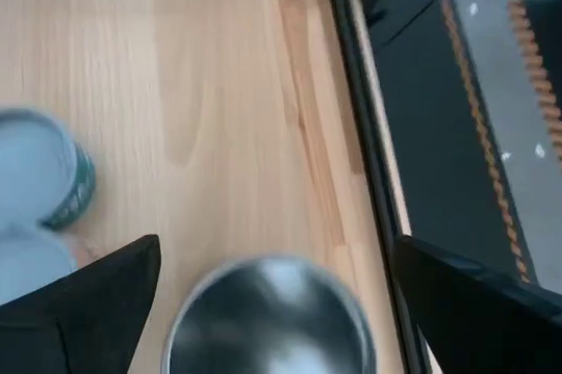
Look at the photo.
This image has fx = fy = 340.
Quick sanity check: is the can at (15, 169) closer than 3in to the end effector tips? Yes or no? no
